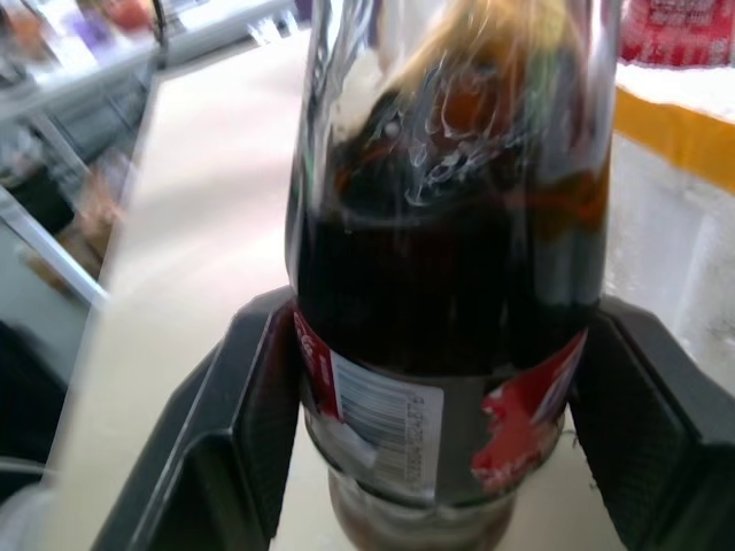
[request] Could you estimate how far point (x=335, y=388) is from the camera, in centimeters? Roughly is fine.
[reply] 7 centimeters
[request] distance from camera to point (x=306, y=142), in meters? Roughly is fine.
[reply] 0.06 meters
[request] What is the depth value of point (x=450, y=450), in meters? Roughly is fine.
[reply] 0.06 meters
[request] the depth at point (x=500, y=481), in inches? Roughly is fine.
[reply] 3 inches
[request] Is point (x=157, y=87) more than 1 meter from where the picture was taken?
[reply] no
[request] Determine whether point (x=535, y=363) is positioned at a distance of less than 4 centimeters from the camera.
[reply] no
